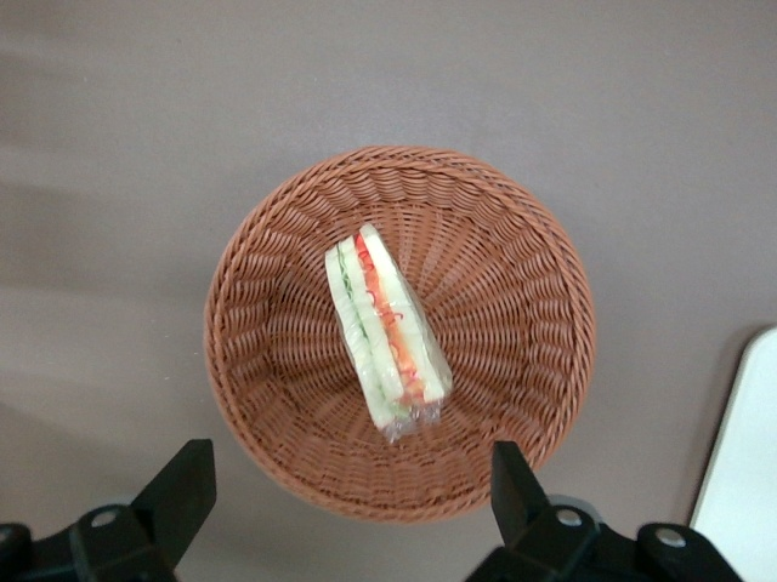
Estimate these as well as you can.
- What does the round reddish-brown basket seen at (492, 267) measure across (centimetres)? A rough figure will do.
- 29 centimetres
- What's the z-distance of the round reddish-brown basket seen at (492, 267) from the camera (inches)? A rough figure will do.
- 15 inches
